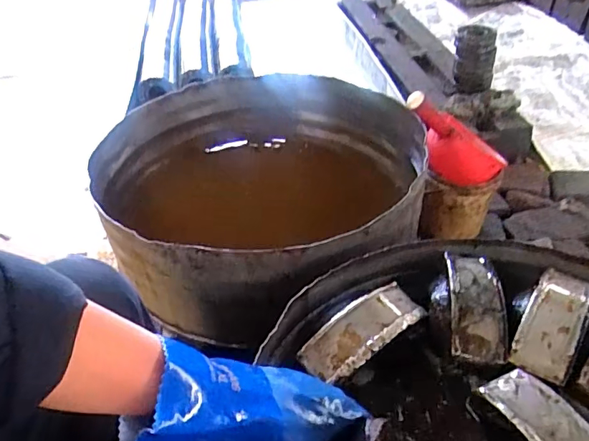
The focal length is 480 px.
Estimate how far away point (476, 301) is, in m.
0.551
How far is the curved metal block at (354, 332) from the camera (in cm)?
54.2
